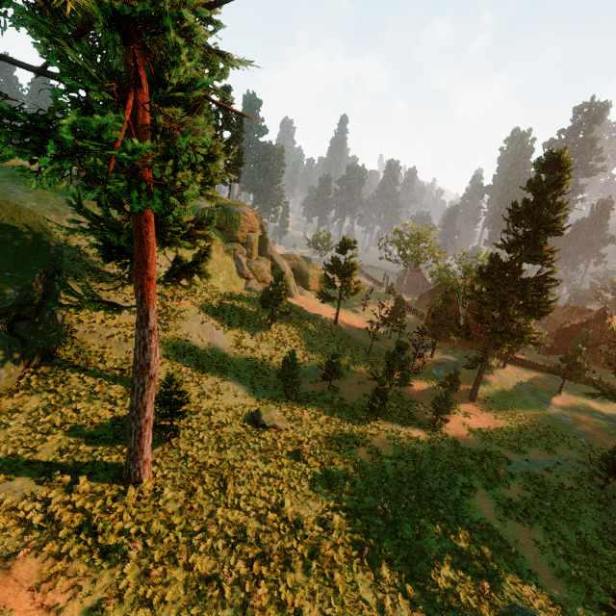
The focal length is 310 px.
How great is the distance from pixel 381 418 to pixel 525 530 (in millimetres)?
10551

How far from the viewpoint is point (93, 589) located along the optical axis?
7.68m

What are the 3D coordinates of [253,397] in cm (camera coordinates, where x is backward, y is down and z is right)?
(-2141, 619, -378)

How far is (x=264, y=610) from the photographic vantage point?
8664 millimetres

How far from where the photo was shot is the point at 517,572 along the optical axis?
14352 millimetres

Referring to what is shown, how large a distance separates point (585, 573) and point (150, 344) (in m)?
23.4

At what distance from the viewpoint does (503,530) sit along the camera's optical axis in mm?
16953

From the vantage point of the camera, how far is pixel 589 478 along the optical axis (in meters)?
22.8

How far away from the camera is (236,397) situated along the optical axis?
800 inches

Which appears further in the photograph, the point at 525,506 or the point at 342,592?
the point at 525,506

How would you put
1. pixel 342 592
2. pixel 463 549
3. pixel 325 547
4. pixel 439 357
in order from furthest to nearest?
pixel 439 357 > pixel 463 549 > pixel 325 547 > pixel 342 592

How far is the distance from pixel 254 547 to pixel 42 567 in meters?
5.72

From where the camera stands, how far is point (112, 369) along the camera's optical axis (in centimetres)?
1731

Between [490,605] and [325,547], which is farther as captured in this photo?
[490,605]

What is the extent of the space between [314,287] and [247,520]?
44.5 metres

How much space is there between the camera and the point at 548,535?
57.1 feet

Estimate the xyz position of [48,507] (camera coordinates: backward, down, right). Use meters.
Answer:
(-9.33, 6.05, -7.86)

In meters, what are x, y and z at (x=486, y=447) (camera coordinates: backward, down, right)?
(-26.50, 11.97, 15.36)

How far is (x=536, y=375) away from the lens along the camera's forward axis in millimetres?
40062

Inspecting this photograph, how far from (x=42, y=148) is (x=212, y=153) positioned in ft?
27.4

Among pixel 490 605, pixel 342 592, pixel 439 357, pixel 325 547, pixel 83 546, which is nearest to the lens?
pixel 83 546

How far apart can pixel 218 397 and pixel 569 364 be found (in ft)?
128

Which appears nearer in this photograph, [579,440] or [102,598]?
[102,598]
